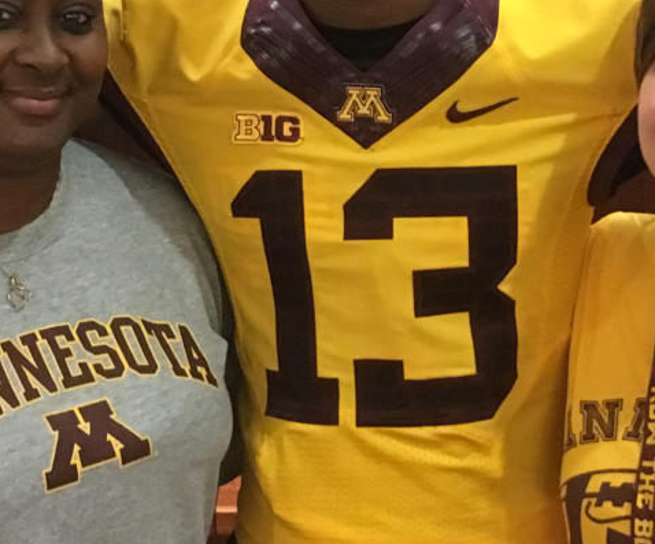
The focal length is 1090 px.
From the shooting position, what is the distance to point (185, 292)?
103 cm

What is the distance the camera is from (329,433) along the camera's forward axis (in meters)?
1.06

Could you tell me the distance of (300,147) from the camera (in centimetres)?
105

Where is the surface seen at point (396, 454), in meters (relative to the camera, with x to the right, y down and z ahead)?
(0.07, 0.17, 1.04)

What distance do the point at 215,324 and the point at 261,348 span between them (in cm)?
5

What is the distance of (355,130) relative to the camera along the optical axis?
103cm

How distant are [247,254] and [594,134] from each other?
36 cm

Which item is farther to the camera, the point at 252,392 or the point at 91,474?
the point at 252,392

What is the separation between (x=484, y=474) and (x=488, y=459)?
0.01 metres

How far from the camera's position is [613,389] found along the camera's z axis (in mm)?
960

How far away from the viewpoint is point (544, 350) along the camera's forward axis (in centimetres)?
106

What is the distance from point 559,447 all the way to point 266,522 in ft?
1.00

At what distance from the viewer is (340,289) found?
3.45ft

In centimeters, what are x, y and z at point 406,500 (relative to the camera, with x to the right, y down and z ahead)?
(8, 22, 105)

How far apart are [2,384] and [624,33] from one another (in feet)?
2.10

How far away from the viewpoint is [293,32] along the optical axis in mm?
1046

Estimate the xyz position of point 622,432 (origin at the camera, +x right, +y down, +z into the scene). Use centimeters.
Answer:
(26, 14, 95)

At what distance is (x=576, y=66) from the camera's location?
1011mm

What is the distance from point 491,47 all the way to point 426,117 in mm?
91

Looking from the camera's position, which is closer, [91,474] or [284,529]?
[91,474]
